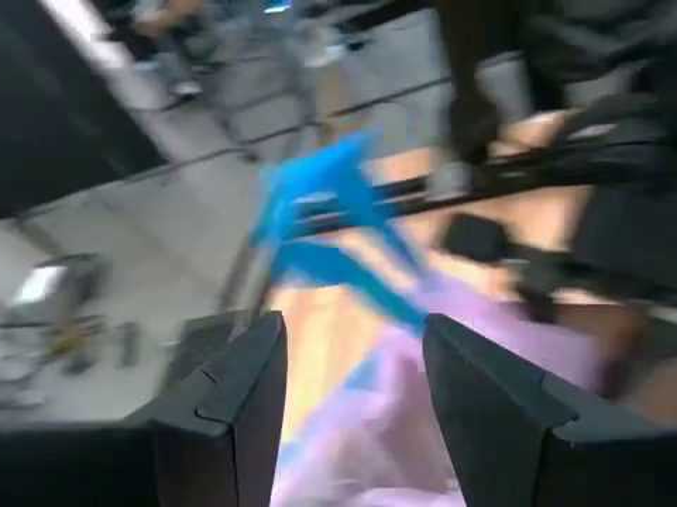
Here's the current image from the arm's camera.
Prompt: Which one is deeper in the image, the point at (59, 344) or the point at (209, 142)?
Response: the point at (209, 142)

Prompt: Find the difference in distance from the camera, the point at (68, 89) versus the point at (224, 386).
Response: about 300.4 cm

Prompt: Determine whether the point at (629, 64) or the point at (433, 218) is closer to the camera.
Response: the point at (629, 64)

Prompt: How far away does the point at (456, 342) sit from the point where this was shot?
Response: about 8.7 cm

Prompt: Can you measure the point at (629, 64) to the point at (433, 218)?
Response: about 51.7 cm

